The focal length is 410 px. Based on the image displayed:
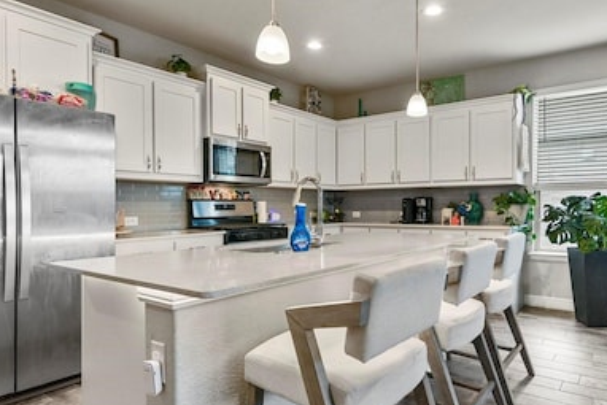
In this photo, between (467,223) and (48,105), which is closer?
(48,105)

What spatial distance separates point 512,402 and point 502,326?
5.23 ft

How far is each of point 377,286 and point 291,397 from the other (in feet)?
1.65

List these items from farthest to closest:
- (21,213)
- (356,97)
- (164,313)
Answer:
(356,97), (21,213), (164,313)

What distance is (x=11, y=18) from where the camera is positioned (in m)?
3.08

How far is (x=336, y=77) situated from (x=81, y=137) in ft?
10.5

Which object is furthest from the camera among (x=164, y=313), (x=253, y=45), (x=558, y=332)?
(x=253, y=45)

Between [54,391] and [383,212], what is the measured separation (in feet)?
13.1

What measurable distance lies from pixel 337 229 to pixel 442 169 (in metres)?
1.62

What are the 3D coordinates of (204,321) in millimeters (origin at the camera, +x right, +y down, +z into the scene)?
(-305, 389, 1400)

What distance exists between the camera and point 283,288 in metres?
1.68

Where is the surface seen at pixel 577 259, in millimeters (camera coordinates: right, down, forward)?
(2625, 548, 3511)

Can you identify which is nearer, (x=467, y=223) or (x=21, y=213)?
(x=21, y=213)

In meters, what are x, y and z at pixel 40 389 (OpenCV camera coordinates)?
(-1.58, 1.16, 2.83)

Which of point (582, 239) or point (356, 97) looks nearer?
point (582, 239)

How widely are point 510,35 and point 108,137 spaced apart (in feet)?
11.7

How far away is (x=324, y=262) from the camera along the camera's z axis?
1671 mm

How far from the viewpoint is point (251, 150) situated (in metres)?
4.54

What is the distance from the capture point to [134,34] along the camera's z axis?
13.5 feet

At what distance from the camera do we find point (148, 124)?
12.5ft

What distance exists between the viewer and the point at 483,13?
330cm

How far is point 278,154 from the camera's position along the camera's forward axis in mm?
4903

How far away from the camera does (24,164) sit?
2.72 meters
